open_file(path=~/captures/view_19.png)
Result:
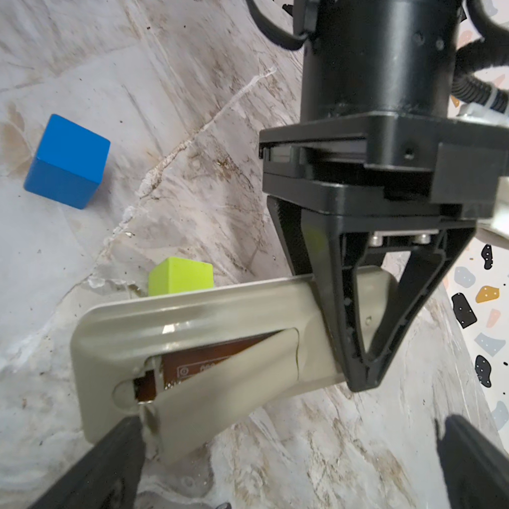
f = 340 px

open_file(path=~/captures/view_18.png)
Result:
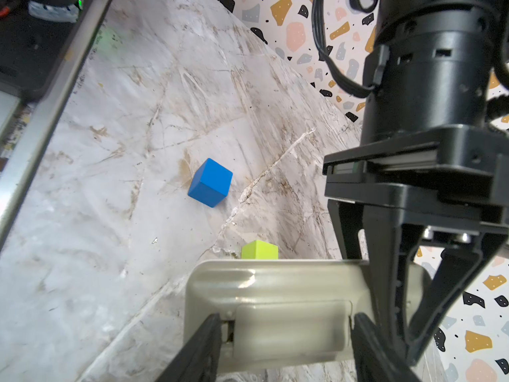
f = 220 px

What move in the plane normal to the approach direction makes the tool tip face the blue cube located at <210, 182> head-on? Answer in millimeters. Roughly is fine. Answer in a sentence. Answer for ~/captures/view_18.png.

To center the blue cube located at <210, 182> on the tool axis, the gripper moves 72mm to the left and 2mm up.

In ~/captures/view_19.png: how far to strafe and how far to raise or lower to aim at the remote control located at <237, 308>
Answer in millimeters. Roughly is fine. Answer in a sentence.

To face the remote control located at <237, 308> head-on, the hand should translate 20mm to the left and 9mm up.

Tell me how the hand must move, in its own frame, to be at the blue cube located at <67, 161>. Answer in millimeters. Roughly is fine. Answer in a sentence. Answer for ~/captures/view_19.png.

Along the gripper's own axes, the blue cube located at <67, 161> is offset from the fingertips by 114mm to the left, 43mm up and 111mm forward.

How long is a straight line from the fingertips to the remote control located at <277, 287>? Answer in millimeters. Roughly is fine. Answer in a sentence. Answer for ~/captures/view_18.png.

The remote control located at <277, 287> is located 15mm from the end effector's fingertips.

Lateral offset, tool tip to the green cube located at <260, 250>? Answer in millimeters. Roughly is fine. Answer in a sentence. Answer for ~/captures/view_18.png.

The lateral move that lines the hand up with the green cube located at <260, 250> is 26mm to the left.

